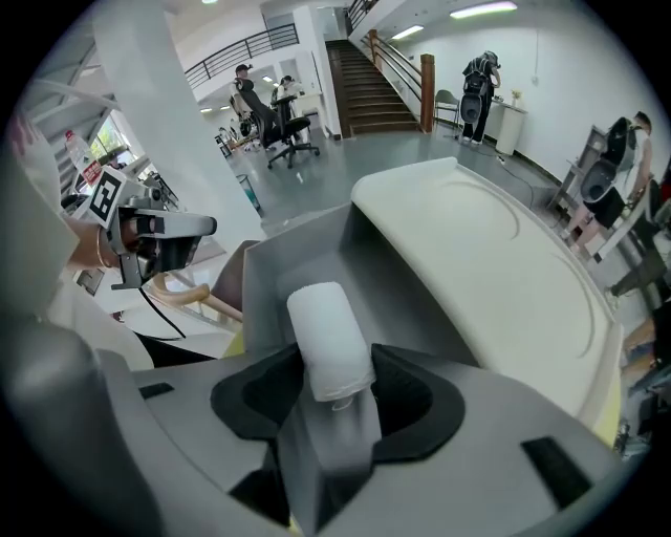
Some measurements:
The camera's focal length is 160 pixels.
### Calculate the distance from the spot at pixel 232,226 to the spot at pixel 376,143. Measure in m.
The 3D distance between the spot at pixel 232,226 and the spot at pixel 376,143 comes to 1.93 m.

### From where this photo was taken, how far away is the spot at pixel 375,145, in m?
The scene depth at the spot at pixel 375,145 is 1.63 m.

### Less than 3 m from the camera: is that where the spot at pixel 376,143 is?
yes

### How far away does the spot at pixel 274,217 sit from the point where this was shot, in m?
The spot at pixel 274,217 is at a depth of 1.04 m.

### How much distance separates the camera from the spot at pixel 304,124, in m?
The camera sees the spot at pixel 304,124 at a depth of 1.37 m.

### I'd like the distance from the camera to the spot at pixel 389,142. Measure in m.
The camera sees the spot at pixel 389,142 at a depth of 1.67 m.

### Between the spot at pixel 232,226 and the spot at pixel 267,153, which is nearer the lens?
Out of the spot at pixel 267,153 and the spot at pixel 232,226, closest to the camera is the spot at pixel 232,226.

